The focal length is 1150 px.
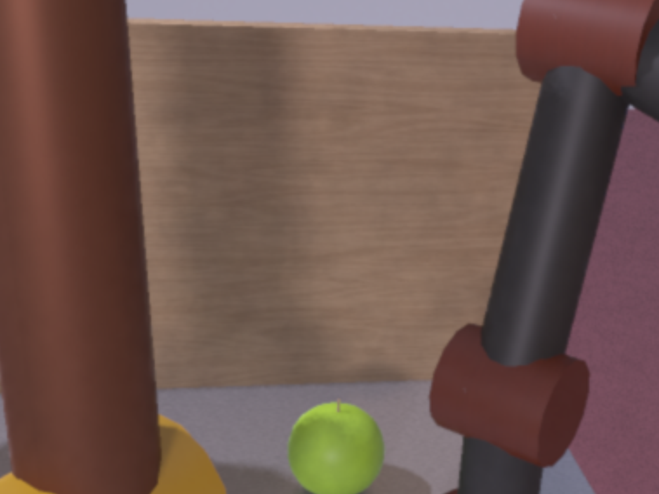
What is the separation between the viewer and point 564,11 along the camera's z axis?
2.430 feet

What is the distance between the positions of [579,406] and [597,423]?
1908mm

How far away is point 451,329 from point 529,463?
311 millimetres

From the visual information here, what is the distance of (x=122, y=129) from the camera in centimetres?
57.4

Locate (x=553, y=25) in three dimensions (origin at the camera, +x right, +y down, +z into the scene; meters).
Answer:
(0.146, -0.144, 0.745)

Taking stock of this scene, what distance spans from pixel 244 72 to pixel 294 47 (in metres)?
0.047

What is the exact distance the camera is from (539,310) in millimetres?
765

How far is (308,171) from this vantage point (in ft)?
3.343

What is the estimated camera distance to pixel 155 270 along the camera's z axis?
1.036 meters

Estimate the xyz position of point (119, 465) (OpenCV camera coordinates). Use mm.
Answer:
(-112, 116, 618)

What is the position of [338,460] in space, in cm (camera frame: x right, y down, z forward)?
(0.7, 16.5, 88.8)

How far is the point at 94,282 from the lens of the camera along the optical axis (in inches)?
22.84

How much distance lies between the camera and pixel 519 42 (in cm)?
76.4

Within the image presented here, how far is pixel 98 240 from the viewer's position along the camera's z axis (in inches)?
22.65

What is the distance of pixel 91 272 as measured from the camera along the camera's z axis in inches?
22.73
